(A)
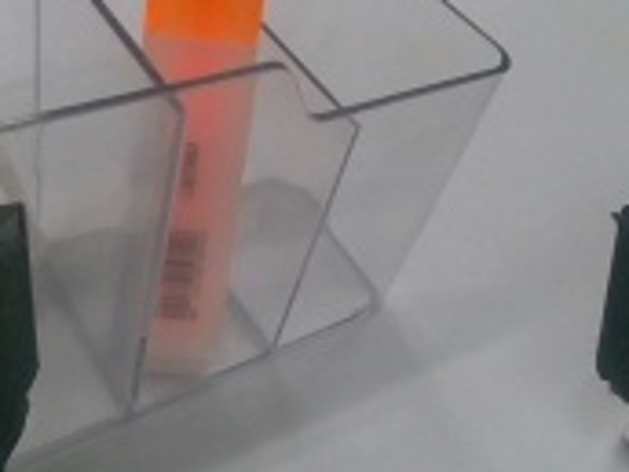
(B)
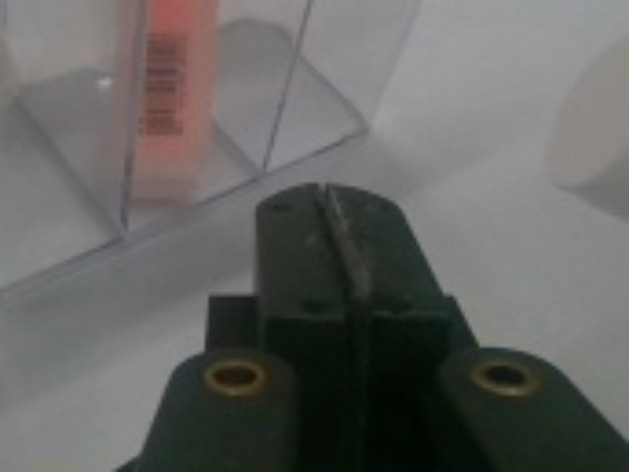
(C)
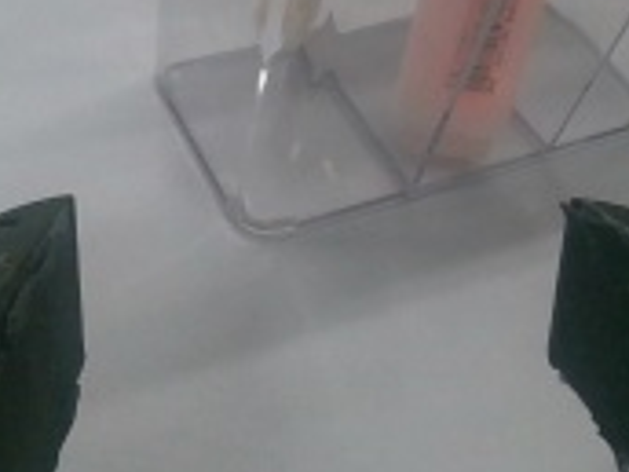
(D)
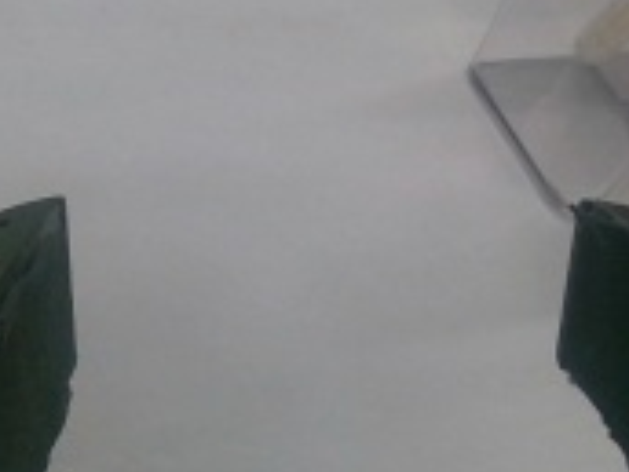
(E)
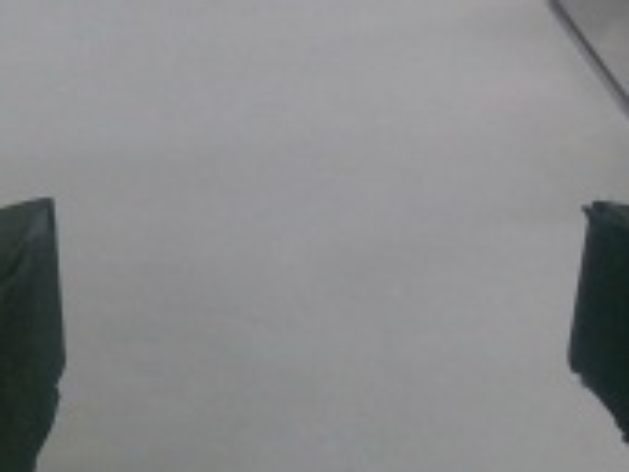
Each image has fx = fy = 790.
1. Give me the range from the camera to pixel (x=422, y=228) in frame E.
17.8 cm
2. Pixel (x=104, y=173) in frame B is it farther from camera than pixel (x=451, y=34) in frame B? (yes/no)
no
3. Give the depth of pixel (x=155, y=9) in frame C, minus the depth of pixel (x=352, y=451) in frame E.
7.2 cm
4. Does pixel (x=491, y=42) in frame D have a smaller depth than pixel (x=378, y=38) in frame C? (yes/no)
no
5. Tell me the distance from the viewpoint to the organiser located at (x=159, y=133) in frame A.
12.0 cm
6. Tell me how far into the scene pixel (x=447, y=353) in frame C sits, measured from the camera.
16.3 cm
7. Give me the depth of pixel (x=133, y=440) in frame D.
13.7 cm
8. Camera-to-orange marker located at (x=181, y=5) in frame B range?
13.8 cm
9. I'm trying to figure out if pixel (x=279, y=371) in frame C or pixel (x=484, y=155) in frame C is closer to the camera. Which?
pixel (x=279, y=371) in frame C
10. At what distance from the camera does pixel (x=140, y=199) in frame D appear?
17.1 cm
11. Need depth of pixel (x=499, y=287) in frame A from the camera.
25.0 cm
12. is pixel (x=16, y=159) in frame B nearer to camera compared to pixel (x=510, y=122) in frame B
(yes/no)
yes
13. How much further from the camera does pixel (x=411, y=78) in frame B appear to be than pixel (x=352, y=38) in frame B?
6.4 cm
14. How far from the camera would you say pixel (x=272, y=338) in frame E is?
15.2 cm
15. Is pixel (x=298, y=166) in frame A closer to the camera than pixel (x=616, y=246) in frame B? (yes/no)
yes
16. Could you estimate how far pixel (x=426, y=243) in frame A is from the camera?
25.6 cm
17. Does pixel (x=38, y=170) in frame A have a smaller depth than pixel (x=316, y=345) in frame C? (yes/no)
yes
